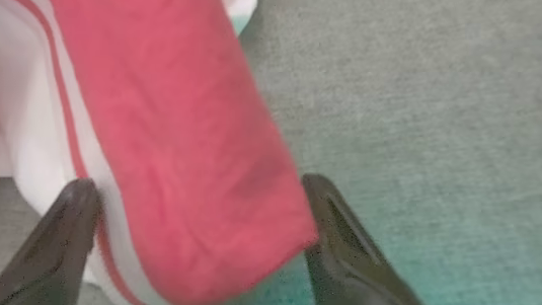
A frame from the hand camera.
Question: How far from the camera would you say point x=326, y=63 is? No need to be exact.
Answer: Roughly 15 centimeters

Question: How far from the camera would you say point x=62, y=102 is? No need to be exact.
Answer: Roughly 12 centimeters

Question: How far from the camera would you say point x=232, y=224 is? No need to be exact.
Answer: Roughly 9 centimeters

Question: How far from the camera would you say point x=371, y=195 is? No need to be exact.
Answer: Roughly 12 centimeters

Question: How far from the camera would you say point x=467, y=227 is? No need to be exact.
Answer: Roughly 12 centimeters

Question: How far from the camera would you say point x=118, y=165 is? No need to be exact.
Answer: Roughly 10 centimeters

